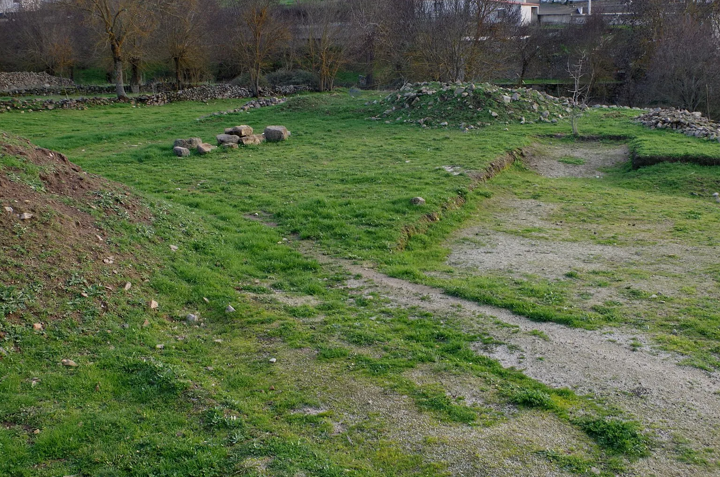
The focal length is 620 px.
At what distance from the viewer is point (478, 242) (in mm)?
10591

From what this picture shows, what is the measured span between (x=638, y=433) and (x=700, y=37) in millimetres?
33742

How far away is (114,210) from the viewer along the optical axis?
8.68m

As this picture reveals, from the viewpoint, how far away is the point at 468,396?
18.5 feet

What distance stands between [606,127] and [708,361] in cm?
1604

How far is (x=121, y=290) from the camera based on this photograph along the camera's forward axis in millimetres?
7039

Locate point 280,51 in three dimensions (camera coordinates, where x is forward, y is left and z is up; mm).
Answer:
(44037, 5635, 13365)

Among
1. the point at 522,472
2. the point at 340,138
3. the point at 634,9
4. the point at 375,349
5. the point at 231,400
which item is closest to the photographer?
the point at 522,472

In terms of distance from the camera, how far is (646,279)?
8.84 m

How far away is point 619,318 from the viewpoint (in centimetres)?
743

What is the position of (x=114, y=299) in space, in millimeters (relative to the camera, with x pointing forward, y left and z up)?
(6832, 2720, -680)

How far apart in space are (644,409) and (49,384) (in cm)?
521

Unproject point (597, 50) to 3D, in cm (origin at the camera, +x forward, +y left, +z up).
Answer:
(4364, -1676, 1328)

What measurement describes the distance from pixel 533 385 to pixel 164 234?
219 inches

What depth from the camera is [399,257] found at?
31.2 ft

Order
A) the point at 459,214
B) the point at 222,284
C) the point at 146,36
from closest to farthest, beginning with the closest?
the point at 222,284
the point at 459,214
the point at 146,36

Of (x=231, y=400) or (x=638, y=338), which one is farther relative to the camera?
(x=638, y=338)

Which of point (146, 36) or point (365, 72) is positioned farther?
point (365, 72)

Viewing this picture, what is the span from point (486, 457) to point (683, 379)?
2.51 meters

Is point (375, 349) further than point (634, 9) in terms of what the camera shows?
No

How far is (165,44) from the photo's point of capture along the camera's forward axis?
124 ft

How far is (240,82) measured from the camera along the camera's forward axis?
4200 cm

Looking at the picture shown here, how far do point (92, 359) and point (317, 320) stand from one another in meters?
2.48
